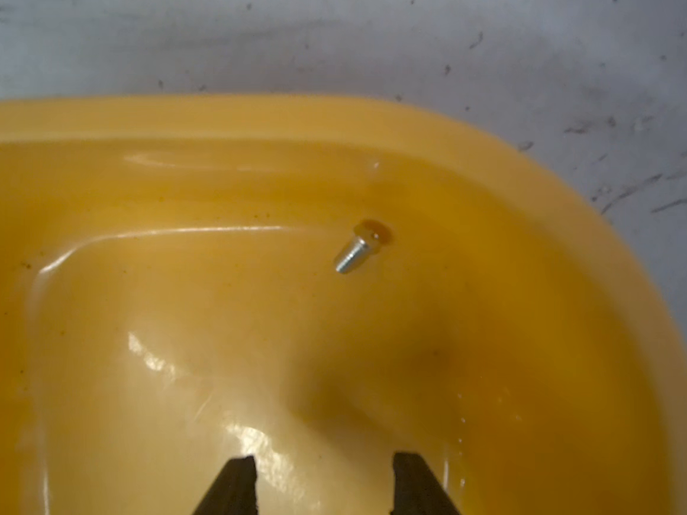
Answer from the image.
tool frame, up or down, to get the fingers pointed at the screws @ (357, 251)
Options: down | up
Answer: up
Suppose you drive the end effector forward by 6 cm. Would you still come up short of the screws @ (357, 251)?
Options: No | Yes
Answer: No
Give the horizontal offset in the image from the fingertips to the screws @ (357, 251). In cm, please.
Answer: right 1.0 cm
